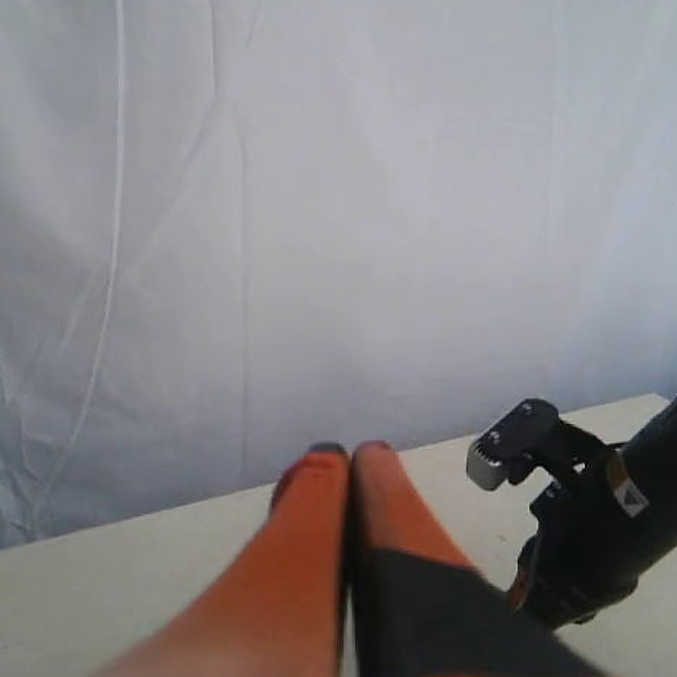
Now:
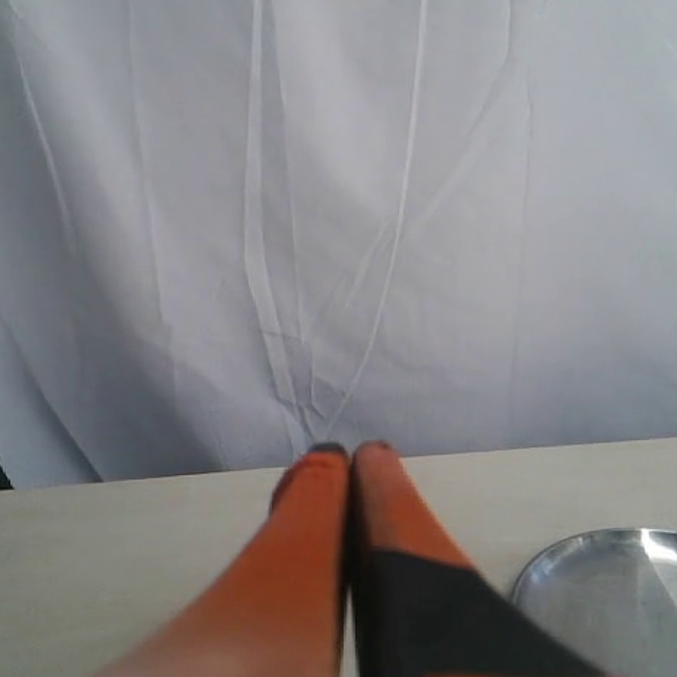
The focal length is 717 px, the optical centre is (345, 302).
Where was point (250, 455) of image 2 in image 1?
out of view
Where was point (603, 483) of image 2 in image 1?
hidden
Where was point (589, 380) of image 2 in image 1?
[317, 405]
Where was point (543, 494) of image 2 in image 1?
hidden
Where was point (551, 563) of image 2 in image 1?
hidden
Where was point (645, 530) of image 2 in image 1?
hidden
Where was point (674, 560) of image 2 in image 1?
hidden
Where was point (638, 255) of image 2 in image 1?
[352, 285]
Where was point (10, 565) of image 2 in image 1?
out of view
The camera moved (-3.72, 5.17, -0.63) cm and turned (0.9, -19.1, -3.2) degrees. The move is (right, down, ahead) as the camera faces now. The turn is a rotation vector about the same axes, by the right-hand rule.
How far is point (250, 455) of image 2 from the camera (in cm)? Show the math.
Match in image 1: out of view, so can't triangulate
Estimated depth ≈ 78.4 cm
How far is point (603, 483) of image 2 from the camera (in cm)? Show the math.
Match in image 1: hidden, so can't triangulate
Estimated depth ≈ 63.5 cm
